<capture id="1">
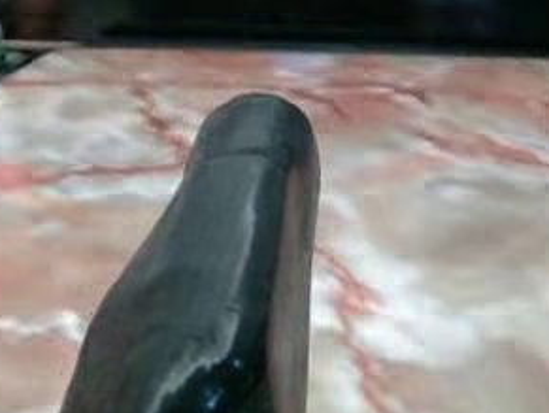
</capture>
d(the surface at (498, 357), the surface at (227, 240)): 27.4 cm
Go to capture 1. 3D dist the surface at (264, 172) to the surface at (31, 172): 46.8 cm
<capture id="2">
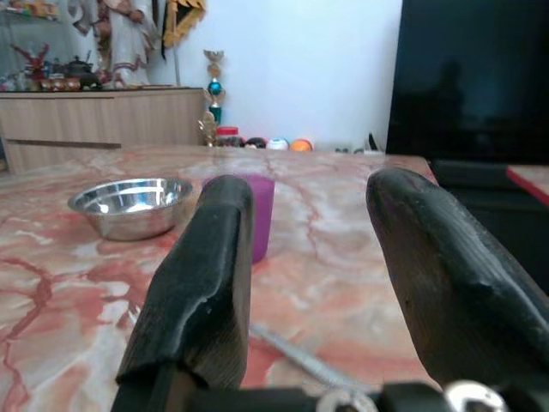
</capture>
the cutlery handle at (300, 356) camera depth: 24.0 cm
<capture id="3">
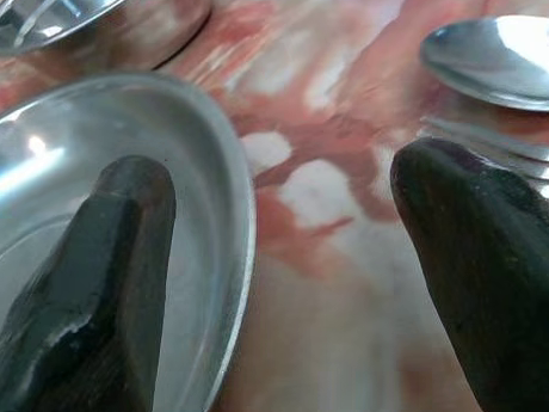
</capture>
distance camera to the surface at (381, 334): 11.1 cm
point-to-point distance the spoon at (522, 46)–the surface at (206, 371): 13.1 cm
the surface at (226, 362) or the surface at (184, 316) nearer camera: the surface at (226, 362)
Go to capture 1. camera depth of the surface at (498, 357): 31.5 cm
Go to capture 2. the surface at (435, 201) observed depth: 7.2 cm
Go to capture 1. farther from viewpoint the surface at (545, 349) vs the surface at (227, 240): the surface at (545, 349)
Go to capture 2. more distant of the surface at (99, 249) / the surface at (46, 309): the surface at (99, 249)
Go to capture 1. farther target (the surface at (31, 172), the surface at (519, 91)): the surface at (519, 91)
